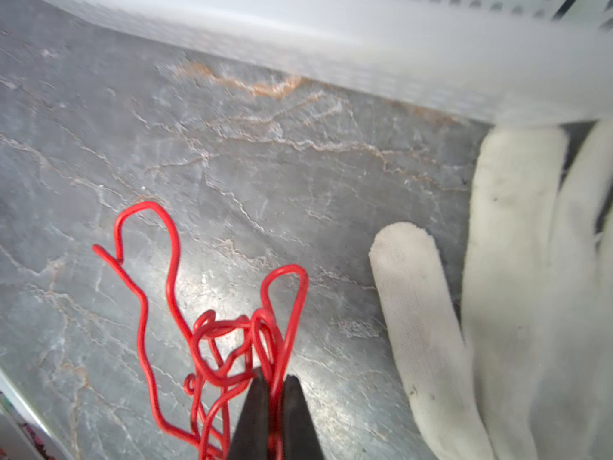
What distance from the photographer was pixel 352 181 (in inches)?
6.50

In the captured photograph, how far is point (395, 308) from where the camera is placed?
15.5cm

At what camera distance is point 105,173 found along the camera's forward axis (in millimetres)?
184

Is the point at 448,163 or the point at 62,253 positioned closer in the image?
the point at 448,163

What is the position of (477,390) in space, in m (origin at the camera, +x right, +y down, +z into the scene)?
(0.078, 0.070, 0.147)

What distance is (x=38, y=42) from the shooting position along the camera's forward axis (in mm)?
196

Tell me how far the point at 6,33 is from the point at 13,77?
36 millimetres

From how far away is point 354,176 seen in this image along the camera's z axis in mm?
165

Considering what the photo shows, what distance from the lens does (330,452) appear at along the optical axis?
6.32 inches

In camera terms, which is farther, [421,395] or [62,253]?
[62,253]

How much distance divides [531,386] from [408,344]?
50mm

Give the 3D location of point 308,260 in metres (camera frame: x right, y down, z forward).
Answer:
(0.000, 0.016, 0.166)

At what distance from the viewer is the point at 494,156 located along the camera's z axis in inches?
5.98

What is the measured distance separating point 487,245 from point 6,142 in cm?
32.7

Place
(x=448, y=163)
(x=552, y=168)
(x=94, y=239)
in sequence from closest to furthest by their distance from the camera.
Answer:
1. (x=552, y=168)
2. (x=448, y=163)
3. (x=94, y=239)

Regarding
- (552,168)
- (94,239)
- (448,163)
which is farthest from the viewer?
(94,239)

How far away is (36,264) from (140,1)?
0.690ft

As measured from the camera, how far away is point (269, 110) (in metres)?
0.172

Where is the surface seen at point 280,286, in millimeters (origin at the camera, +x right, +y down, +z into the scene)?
(-16, 30, 167)

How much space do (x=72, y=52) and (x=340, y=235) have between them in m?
0.228

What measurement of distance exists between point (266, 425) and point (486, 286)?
0.121 metres

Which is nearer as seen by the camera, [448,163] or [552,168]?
[552,168]

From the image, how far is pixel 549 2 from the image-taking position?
0.495ft
